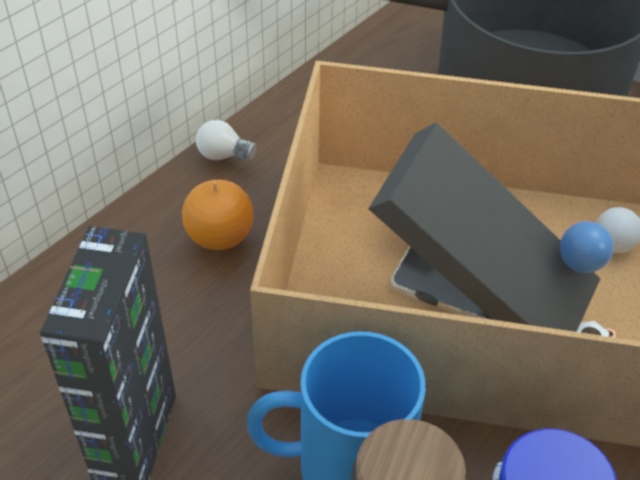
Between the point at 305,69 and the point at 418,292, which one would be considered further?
the point at 305,69

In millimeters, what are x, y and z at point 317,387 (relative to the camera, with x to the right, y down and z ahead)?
(-2, 102, 648)

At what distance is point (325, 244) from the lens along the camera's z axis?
32.48 inches

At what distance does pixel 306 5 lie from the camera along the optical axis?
105.5cm

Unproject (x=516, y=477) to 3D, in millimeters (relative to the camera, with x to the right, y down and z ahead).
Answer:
(120, 145, 570)

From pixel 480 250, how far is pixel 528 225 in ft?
0.18

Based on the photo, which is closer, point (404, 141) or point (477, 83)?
point (477, 83)

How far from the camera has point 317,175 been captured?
2.898ft

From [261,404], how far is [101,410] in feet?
0.34

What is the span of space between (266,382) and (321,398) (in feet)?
0.23

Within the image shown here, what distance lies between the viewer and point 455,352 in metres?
0.65

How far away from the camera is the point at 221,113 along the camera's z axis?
1029mm

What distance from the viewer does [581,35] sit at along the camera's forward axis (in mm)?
1018

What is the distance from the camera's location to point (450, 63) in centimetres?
92.1

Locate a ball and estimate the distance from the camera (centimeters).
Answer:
(586, 247), 70.1 centimeters

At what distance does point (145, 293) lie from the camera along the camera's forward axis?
600 millimetres

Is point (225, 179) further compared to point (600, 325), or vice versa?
point (225, 179)

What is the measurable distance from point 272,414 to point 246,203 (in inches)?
7.38
